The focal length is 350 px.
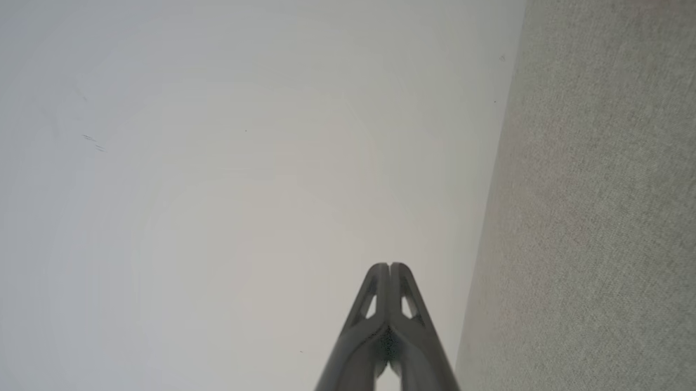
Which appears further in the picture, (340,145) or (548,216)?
(340,145)

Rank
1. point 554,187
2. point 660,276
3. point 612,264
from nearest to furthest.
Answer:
point 660,276 → point 612,264 → point 554,187

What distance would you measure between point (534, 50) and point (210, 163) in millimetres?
528

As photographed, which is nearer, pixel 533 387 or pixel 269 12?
pixel 533 387

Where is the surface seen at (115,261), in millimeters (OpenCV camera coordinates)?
(-451, 130, 715)

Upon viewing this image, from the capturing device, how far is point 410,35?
52.3 centimetres

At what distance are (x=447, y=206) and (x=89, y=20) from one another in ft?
2.044

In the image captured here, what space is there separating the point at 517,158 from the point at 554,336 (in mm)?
150

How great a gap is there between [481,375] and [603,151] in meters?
0.315

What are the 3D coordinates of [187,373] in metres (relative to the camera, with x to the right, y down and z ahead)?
(-0.347, 0.388, 0.772)

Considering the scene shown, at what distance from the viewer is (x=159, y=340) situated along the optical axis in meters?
0.759

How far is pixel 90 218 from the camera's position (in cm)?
68.5

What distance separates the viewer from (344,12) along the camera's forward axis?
52.1 cm

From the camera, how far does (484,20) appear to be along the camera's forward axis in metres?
0.500

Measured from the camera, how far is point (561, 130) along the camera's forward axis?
218mm

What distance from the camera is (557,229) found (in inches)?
8.61

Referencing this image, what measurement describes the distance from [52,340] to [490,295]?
3.034ft

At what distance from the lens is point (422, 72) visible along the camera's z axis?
21.38 inches

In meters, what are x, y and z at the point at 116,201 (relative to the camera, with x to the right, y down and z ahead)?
(-0.415, 0.012, 0.668)

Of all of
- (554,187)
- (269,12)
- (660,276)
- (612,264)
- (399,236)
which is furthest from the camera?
(399,236)

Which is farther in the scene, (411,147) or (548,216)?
(411,147)

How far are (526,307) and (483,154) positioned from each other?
1.245ft

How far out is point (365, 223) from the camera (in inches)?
25.23
